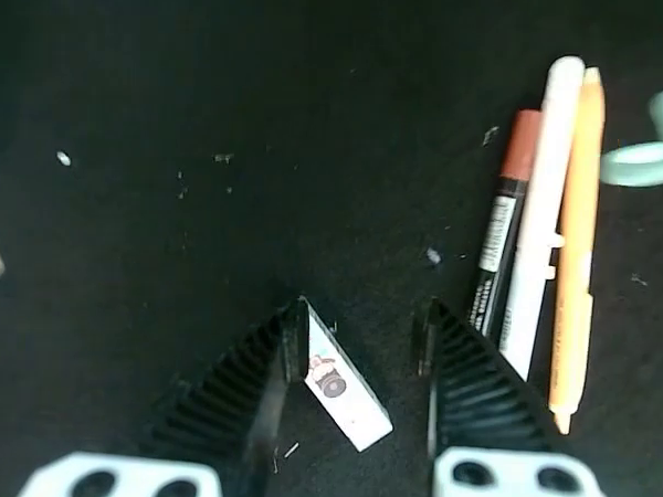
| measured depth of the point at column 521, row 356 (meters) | 0.199 |
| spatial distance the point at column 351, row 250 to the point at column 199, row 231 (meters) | 0.059 |
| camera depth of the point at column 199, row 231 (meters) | 0.189 |
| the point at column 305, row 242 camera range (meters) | 0.195 |
